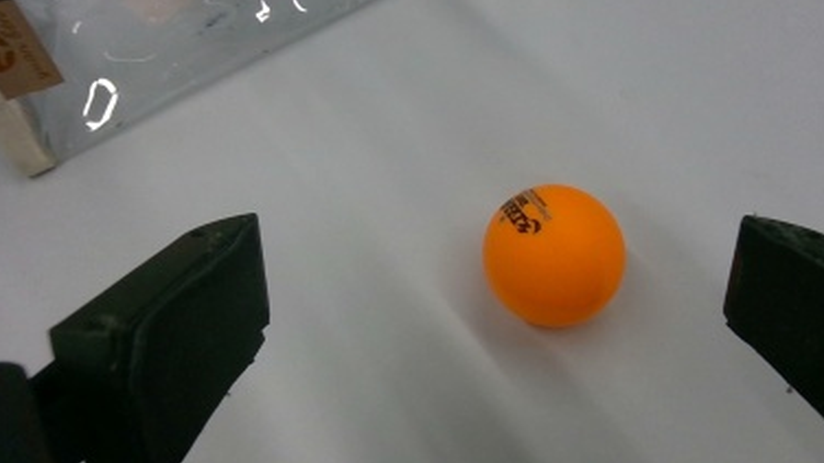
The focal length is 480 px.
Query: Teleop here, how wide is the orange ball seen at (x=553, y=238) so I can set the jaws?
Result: In reality, the orange ball seen at (x=553, y=238) is 4 cm wide.
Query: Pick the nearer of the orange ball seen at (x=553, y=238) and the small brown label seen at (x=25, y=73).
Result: Between the orange ball seen at (x=553, y=238) and the small brown label seen at (x=25, y=73), the one closer to the camera is the orange ball.
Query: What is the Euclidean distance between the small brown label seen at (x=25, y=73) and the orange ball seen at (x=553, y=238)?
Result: The actual distance between the small brown label seen at (x=25, y=73) and the orange ball seen at (x=553, y=238) is close to 18 cm.
